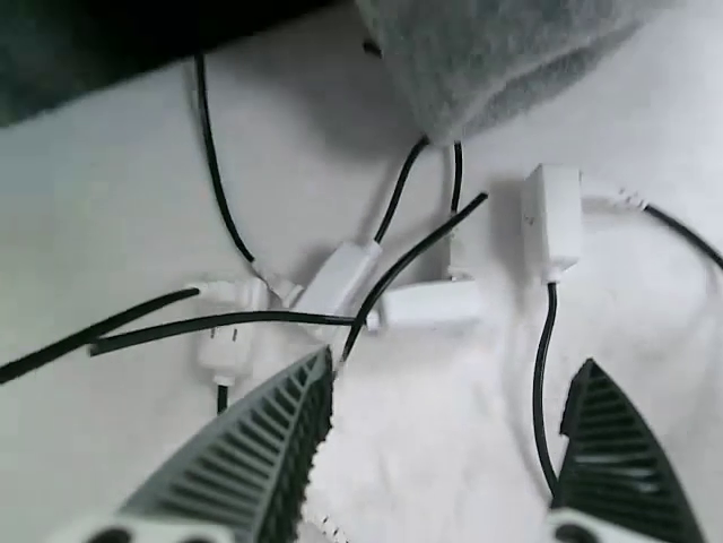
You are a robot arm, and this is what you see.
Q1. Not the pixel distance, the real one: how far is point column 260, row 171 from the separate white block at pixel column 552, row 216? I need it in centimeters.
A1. 16.5

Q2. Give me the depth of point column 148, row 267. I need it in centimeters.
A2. 29.6

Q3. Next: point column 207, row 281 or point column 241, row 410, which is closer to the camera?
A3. point column 241, row 410

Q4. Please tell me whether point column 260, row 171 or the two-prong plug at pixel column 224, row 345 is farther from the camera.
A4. point column 260, row 171

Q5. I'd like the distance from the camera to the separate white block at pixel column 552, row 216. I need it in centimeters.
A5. 25.2

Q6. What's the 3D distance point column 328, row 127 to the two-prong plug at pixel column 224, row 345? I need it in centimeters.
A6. 13.9

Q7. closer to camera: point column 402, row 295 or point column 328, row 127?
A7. point column 402, row 295

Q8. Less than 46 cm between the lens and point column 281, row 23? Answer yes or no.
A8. yes

